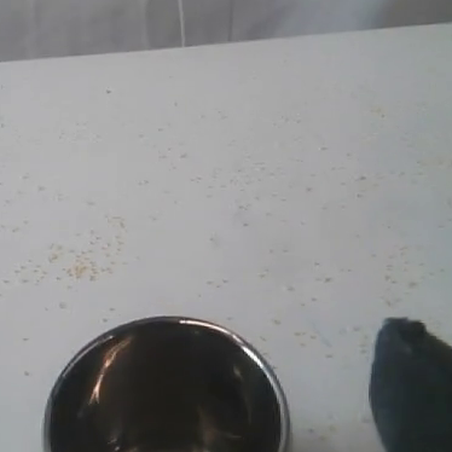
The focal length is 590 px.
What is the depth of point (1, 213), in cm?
37.3
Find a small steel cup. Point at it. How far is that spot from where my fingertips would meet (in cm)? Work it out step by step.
Where the fingertips would meet: at (152, 361), depth ≈ 12.0 cm
Small steel cup: at (166, 416), depth ≈ 20.4 cm
Forward = object depth - fingertip depth = 20.4 - 12.0 = 8.4 cm
Right of the fingertips ≈ 0.6 cm
Down from the fingertips ≈ 4.1 cm
Straight-line distance = √(forward² + right² + down²) = √(8.4² + 0.6² + 4.1²) = 9.4 cm
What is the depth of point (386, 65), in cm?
49.0
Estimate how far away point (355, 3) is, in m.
0.599
